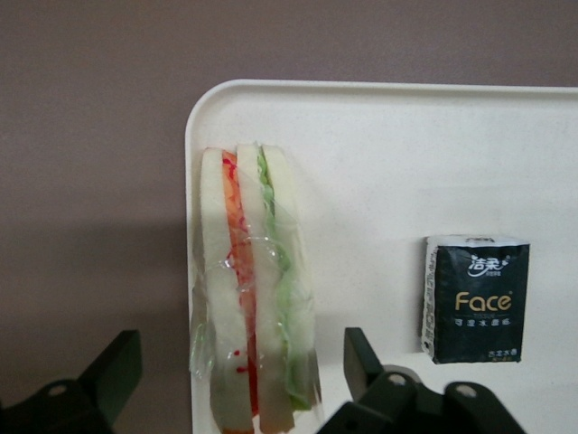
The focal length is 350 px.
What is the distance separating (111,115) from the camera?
21.3cm

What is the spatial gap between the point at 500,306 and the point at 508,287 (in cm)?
1.1

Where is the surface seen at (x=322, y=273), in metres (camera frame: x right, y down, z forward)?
(0.020, 0.033, 0.225)

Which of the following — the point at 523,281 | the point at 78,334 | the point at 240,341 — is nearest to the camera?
the point at 240,341

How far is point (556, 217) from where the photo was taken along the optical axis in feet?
0.73

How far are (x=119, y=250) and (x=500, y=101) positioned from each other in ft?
0.84

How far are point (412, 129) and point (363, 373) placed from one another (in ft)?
0.50

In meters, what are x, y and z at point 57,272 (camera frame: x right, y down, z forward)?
(-0.151, 0.033, 0.225)

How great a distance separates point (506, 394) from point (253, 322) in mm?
204

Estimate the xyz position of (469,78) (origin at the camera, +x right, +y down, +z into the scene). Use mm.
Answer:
(108, -87, 212)

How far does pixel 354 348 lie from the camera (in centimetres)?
13.7

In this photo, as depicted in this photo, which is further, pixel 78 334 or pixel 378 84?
pixel 78 334

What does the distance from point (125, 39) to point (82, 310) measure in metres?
0.17

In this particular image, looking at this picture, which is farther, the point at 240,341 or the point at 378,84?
the point at 378,84

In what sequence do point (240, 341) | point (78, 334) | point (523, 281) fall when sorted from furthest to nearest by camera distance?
1. point (78, 334)
2. point (523, 281)
3. point (240, 341)

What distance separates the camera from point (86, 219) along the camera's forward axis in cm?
22.1

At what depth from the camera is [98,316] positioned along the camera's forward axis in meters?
0.23

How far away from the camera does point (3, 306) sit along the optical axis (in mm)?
227

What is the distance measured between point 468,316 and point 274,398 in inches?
4.98

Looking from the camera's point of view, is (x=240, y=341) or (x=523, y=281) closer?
(x=240, y=341)

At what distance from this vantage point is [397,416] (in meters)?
0.09

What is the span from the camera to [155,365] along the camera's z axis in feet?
0.77

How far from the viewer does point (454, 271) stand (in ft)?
0.65
